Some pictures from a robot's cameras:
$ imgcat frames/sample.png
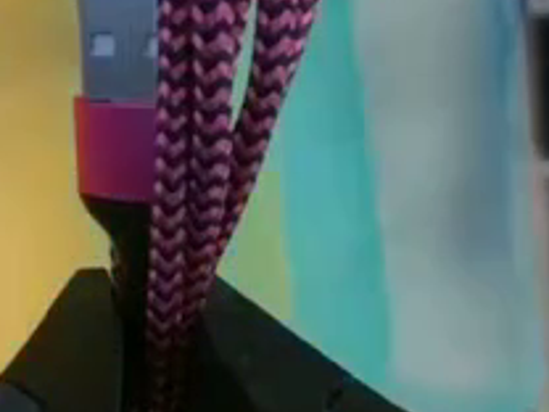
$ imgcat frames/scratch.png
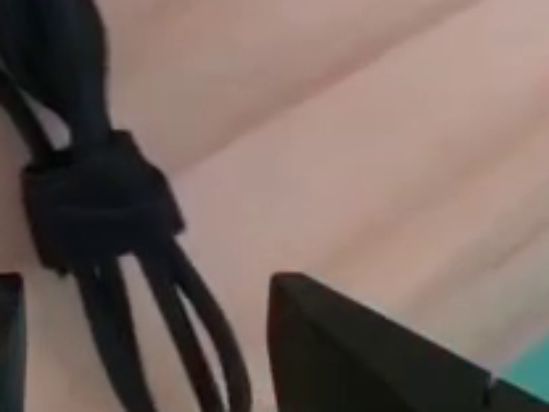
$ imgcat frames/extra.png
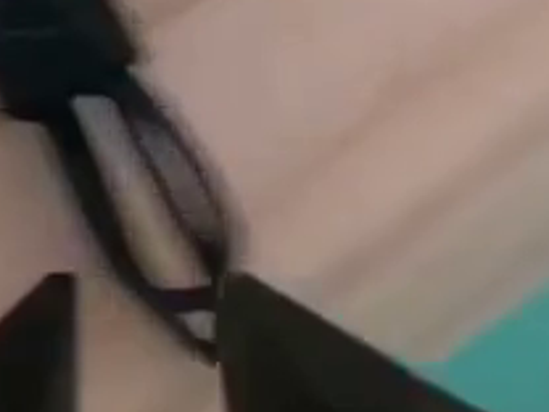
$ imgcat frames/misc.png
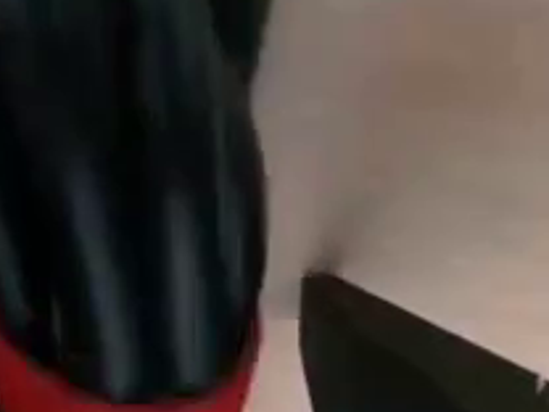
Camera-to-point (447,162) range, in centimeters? 11.0 cm
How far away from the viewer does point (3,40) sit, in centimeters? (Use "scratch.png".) 12.0 cm
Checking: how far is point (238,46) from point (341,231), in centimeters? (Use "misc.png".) 4.3 cm
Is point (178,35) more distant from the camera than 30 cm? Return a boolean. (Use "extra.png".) false
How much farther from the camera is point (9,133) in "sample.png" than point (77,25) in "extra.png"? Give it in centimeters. 13.2 cm
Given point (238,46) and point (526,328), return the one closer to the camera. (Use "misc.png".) point (238,46)
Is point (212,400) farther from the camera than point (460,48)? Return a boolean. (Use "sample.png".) false
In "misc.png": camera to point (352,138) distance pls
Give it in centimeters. 10.6 cm
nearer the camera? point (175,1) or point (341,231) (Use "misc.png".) point (175,1)
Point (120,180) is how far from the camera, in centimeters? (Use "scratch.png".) 12.3 cm
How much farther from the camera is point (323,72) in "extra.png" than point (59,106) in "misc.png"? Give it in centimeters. 8.2 cm
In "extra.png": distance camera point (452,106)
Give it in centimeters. 16.6 cm
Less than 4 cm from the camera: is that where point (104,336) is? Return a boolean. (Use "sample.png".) false
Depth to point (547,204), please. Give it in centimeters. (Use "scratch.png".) 21.3 cm
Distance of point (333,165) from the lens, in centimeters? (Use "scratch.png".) 17.5 cm
